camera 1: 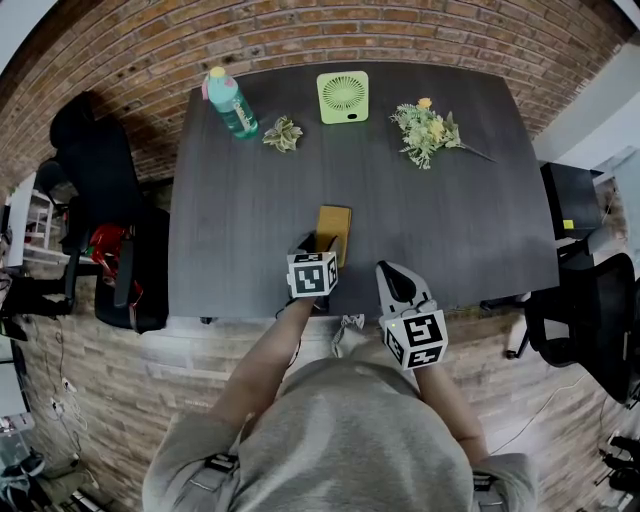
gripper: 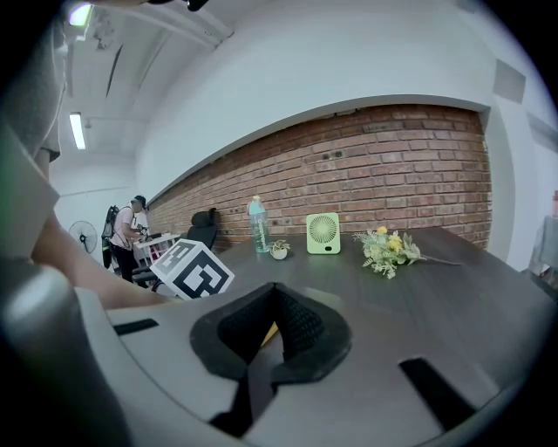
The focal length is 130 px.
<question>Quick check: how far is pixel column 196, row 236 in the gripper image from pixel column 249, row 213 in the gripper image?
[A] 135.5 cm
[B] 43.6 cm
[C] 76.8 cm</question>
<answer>C</answer>
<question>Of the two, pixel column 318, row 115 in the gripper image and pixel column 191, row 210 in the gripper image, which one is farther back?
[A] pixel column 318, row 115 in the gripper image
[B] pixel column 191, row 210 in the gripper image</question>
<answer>B</answer>
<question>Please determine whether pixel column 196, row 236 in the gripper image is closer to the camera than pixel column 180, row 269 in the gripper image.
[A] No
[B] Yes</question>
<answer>A</answer>
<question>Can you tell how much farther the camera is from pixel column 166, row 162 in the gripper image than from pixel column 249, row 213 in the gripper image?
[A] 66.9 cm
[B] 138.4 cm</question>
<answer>A</answer>
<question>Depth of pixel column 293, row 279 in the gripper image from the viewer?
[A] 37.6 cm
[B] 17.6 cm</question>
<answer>A</answer>
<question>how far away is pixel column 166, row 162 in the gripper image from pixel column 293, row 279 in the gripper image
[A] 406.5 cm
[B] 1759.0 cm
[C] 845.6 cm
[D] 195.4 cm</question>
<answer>D</answer>
